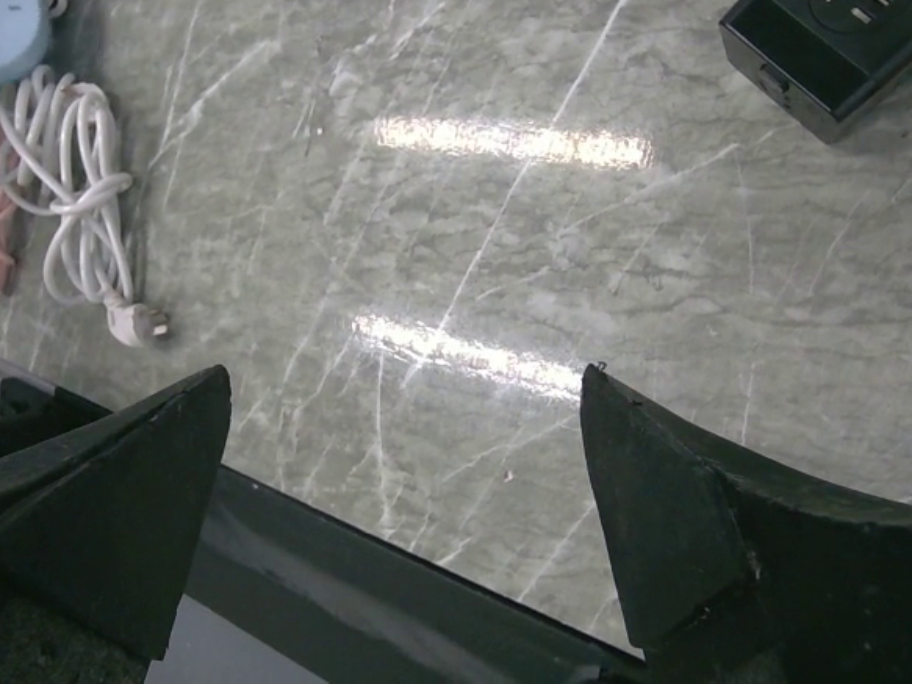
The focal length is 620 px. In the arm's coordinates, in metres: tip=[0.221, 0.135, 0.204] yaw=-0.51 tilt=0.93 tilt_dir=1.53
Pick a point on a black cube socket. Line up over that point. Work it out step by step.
Black cube socket: pixel (820, 33)
Where the gripper would land: (616, 317)
Offset right in the image ≈ 0.084 m
Offset up in the image ≈ 0.109 m
Image right, in the arm's axes = (cos(yaw), sin(yaw)) = (cos(-0.51), sin(-0.51)) = (0.873, -0.488)
Image up, in the arm's axes = (-sin(yaw), cos(yaw)) = (0.488, 0.873)
Move = offset right × image right + offset up × image up = 0.084 × (0.873, -0.488) + 0.109 × (0.488, 0.873) = (0.127, 0.054) m
Goal = tip + move = (0.221, 0.135) + (0.127, 0.054) = (0.348, 0.189) m
Distance to move = √(0.127² + 0.054²) = 0.138 m
Lined up to begin with (within 0.02 m)? 0.138 ≥ 0.02, so no
